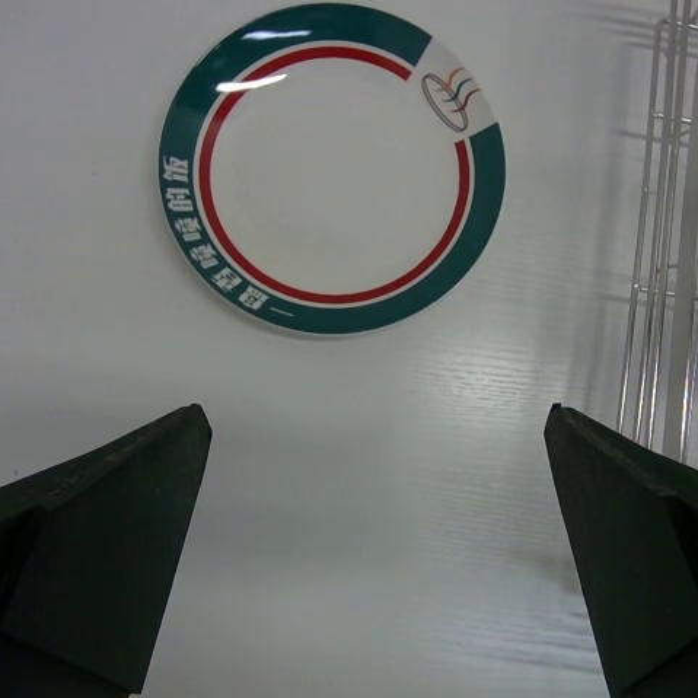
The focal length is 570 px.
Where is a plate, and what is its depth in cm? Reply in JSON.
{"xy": [331, 152], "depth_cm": 34.2}
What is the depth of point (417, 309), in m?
0.330
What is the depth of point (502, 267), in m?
0.348
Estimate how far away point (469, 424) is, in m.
0.337
